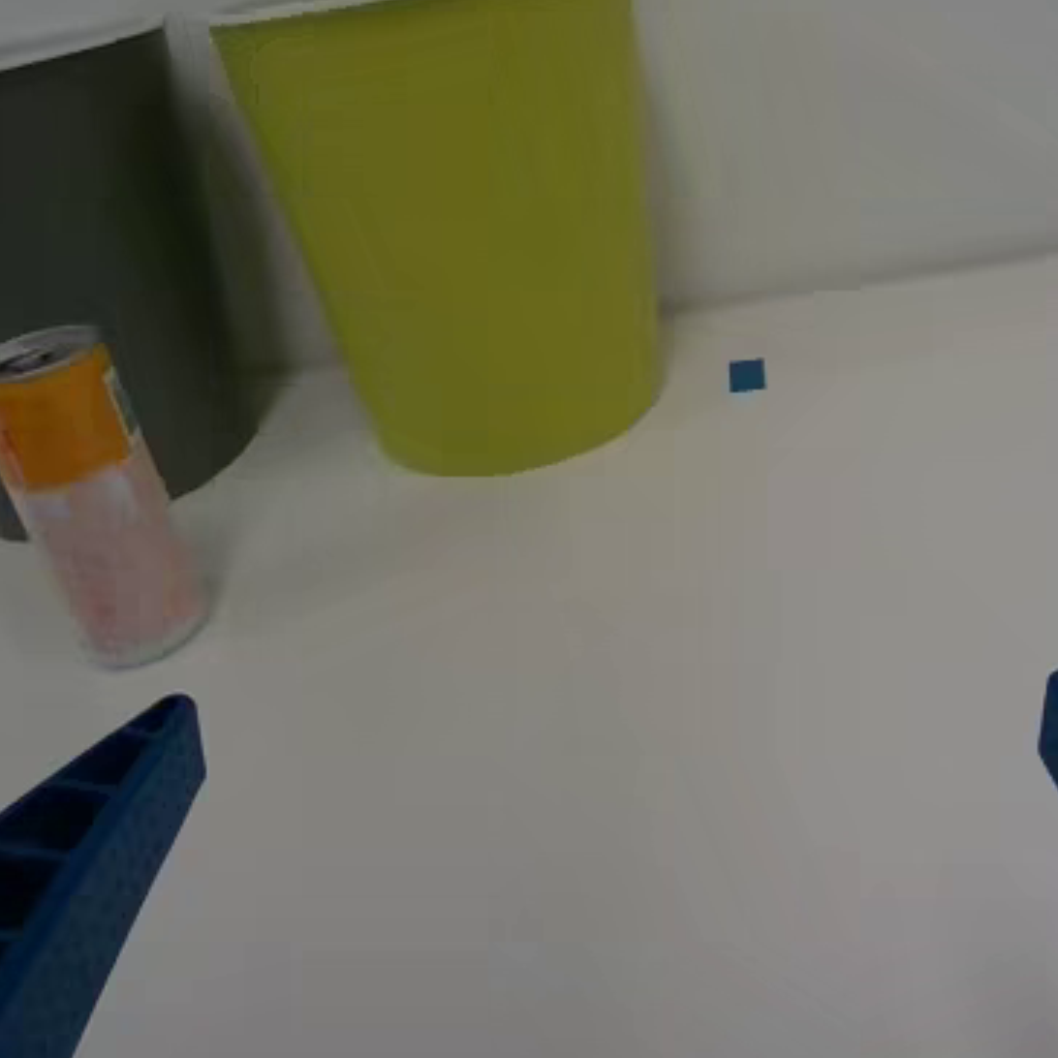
<question>Tell which is farther away: the can or the gray bin.</question>
<answer>the gray bin</answer>
<question>How far is the gray bin @ x=68, y=181 to the can @ x=59, y=425?</question>
<answer>0.151 metres</answer>
<question>What is the length of the can at its widest or tallest, whichever is longer?</question>
<answer>0.136 metres</answer>
